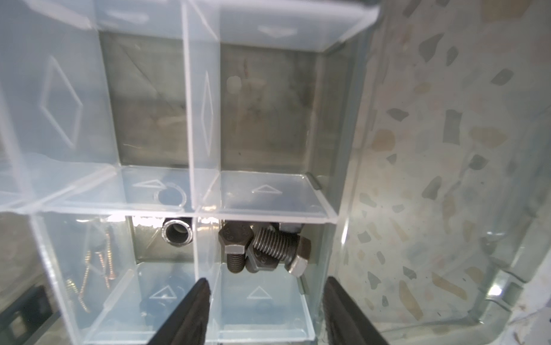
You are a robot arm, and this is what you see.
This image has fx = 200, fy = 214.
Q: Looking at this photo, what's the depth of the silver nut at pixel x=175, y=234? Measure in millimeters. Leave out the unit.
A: 138
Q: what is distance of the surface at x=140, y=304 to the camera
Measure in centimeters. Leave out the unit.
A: 12.2
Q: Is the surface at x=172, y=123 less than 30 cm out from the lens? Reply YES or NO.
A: YES
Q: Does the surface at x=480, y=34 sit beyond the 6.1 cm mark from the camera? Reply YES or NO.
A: YES
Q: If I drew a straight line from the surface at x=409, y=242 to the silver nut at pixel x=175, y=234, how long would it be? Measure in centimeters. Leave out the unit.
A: 18.7
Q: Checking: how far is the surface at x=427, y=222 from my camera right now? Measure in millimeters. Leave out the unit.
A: 170
